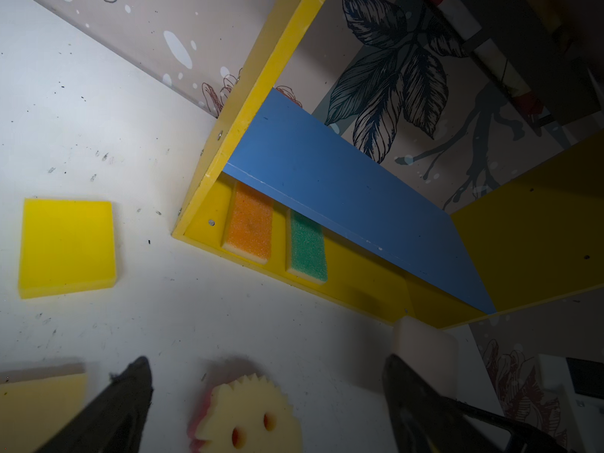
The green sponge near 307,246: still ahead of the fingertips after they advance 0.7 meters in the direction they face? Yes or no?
No.

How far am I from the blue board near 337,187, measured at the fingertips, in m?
Around 0.272 meters.

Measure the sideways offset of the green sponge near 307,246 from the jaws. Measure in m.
Right by 0.073 meters.

